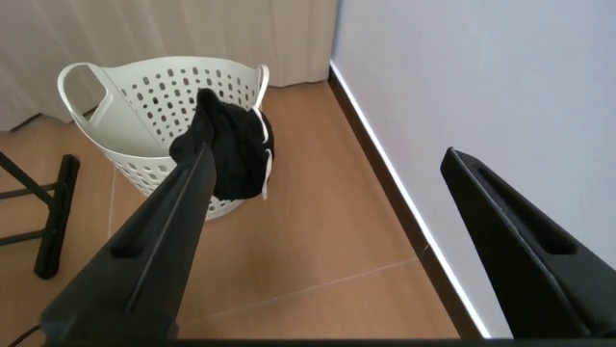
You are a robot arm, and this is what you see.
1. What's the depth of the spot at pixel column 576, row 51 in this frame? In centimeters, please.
Looks like 40.2cm.
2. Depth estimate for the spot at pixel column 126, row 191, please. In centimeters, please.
Somewhere near 97.1cm.
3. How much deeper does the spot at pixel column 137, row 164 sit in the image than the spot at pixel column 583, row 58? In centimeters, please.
26.3cm.
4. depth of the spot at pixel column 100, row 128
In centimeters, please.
Estimated at 74.8cm.
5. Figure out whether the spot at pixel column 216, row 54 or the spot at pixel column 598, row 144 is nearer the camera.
The spot at pixel column 598, row 144, by the look of it.
